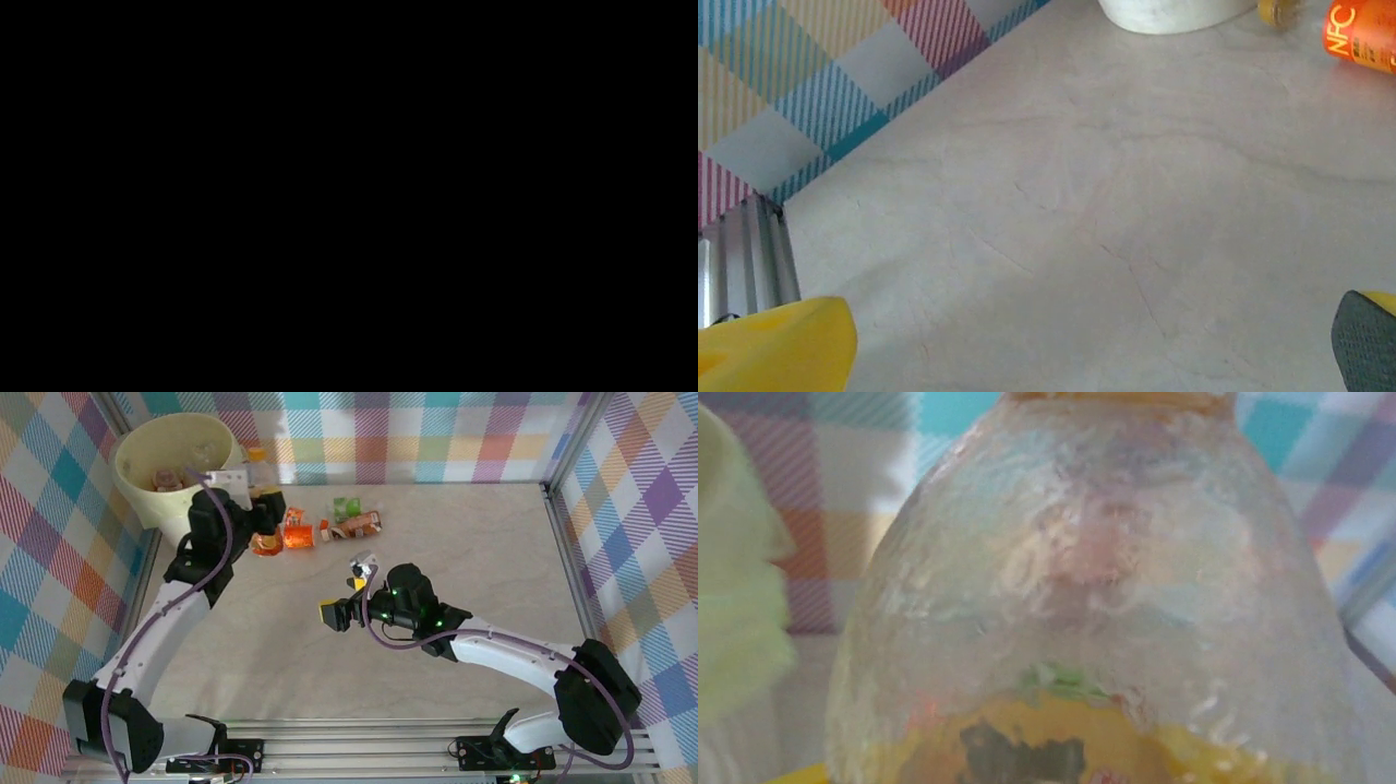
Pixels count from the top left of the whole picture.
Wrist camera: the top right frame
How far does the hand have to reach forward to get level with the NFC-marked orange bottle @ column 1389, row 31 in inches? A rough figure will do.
10

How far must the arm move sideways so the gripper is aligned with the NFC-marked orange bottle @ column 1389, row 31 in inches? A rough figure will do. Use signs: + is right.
8

